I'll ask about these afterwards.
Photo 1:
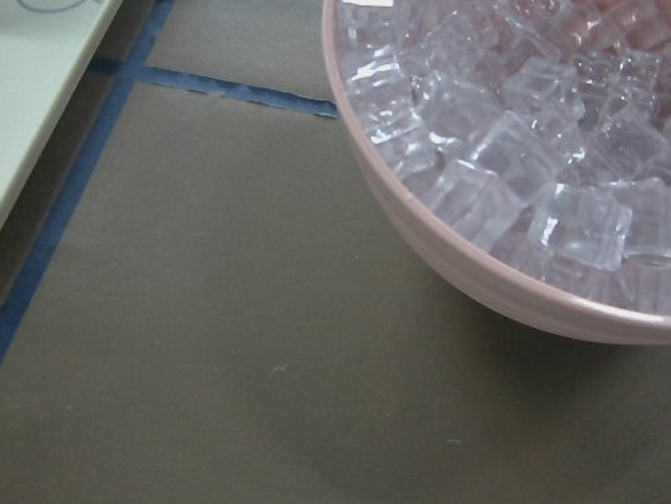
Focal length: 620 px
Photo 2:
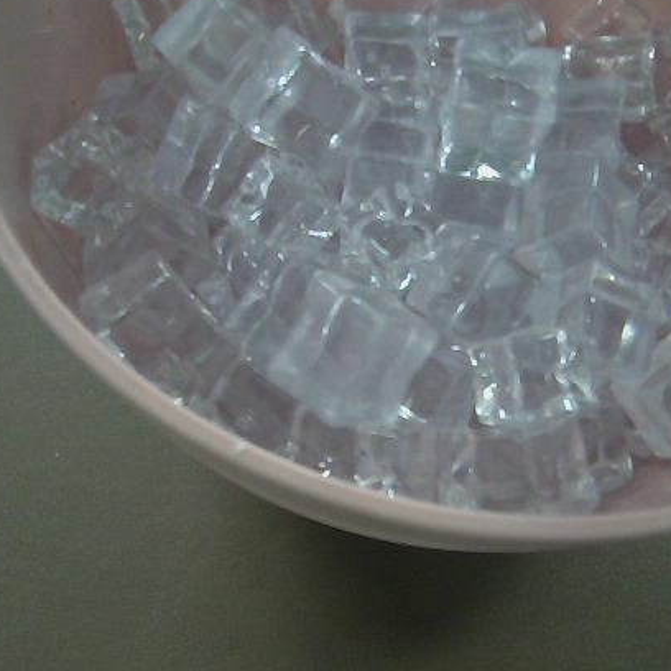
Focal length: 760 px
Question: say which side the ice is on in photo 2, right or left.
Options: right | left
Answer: left

